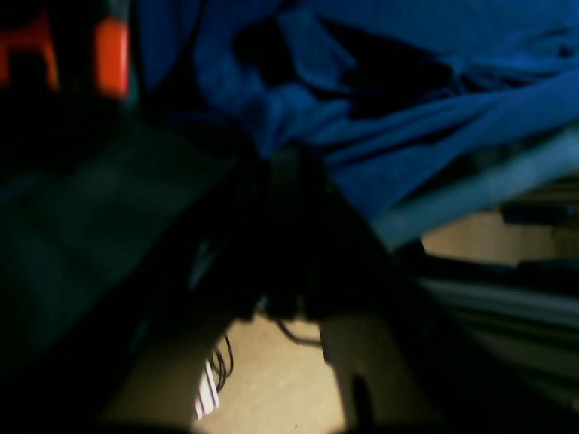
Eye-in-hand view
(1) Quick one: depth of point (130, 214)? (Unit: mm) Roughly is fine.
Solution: About 148 mm
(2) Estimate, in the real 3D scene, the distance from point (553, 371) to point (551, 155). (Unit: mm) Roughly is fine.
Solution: About 192 mm
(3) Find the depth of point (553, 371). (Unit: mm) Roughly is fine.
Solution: About 306 mm
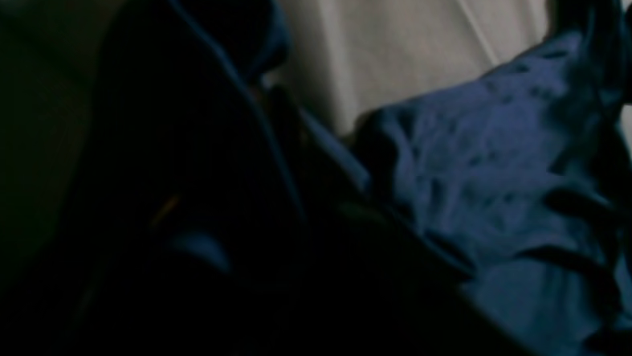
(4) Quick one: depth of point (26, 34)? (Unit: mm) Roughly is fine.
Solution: About 81 mm
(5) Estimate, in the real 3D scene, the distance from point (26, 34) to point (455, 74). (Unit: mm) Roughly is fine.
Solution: About 183 mm
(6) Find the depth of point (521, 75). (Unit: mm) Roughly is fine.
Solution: About 252 mm
